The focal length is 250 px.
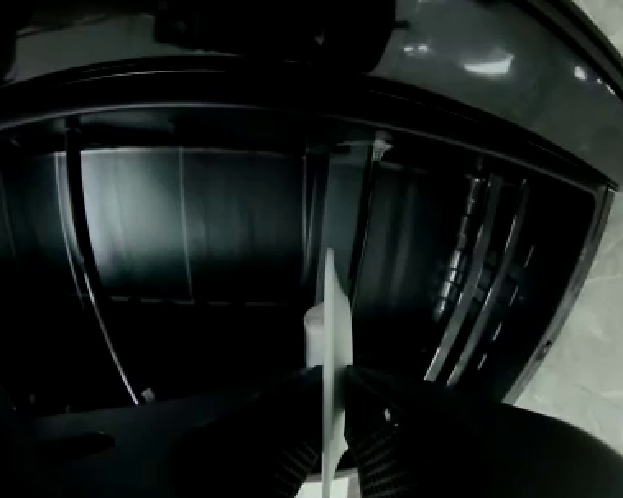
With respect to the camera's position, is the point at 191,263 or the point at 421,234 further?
the point at 191,263

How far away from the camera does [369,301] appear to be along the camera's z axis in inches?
12.80

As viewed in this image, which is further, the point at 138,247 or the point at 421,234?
the point at 138,247

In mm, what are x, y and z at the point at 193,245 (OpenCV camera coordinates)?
(-191, -5, 388)

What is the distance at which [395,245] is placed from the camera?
302mm

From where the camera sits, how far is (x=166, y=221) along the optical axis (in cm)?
36.9

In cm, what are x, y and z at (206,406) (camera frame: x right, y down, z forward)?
(-3.0, 4.4, 6.1)

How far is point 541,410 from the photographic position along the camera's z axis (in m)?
0.200

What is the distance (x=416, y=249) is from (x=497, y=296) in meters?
0.122

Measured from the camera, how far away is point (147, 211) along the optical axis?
0.358 metres

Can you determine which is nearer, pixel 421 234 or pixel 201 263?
pixel 421 234

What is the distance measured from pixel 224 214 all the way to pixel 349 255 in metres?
0.269

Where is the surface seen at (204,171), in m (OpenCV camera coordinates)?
(-0.160, -0.114, 0.353)

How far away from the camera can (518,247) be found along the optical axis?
0.701ft

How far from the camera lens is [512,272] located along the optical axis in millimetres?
224

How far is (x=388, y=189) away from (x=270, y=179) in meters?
0.186

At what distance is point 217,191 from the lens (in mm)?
367

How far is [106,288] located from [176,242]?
0.174m

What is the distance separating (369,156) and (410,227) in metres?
0.176

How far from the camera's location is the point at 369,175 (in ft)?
0.484

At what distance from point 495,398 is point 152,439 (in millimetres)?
348
